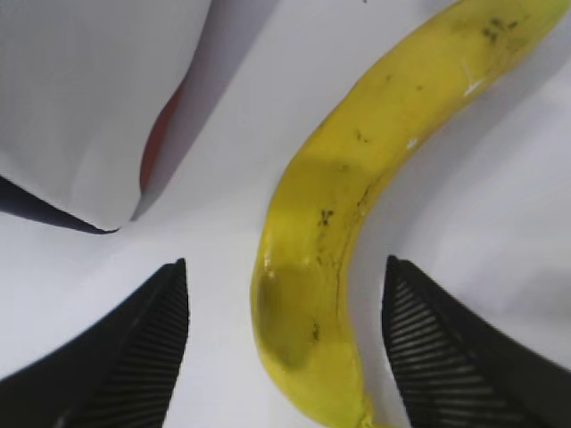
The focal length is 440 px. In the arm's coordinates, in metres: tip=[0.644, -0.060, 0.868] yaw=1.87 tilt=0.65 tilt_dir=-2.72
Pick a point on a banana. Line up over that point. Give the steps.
Banana: at (357, 178)
Spot straight below the gripper: (287, 289)
Error right in the picture ≈ 0.024 m
Error up in the picture ≈ 0.036 m
Picture right, in the arm's axes = (cos(yaw), sin(yaw)) = (cos(1.87), sin(1.87)) = (-0.295, 0.956)
Picture up, in the arm's axes = (-sin(yaw), cos(yaw)) = (-0.956, -0.295)
Move = error right · picture right + error up · picture up = 0.024 · (-0.295, 0.956) + 0.036 · (-0.956, -0.295) = (-0.041, 0.012) m
Target = tip + move = (0.644, -0.060) + (-0.041, 0.012) = (0.603, -0.048) m
Distance to move = √((-0.041)² + 0.012²) = 0.043 m
Lined up to begin with (within 0.02 m)? 0.043 ≥ 0.02, so no
